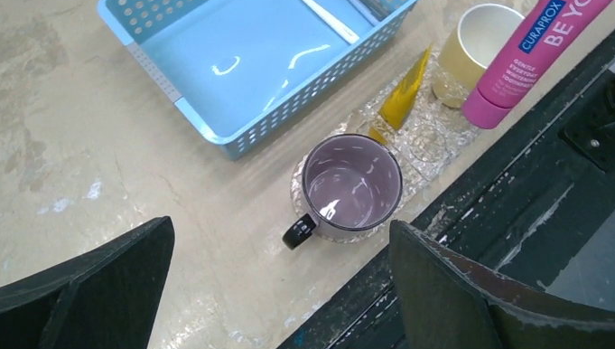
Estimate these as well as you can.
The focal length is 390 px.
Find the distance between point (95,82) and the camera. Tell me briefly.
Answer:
That's 447mm.
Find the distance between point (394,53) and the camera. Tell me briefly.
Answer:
That's 491mm.
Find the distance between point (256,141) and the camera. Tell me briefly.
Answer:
That's 430mm.
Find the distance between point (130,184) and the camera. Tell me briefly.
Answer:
That's 419mm.
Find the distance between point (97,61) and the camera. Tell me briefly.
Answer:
That's 455mm.
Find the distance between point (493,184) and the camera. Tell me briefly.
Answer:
That's 454mm.
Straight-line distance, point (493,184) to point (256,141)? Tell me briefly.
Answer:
Approximately 276mm.
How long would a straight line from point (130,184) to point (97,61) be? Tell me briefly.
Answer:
It's about 161mm.
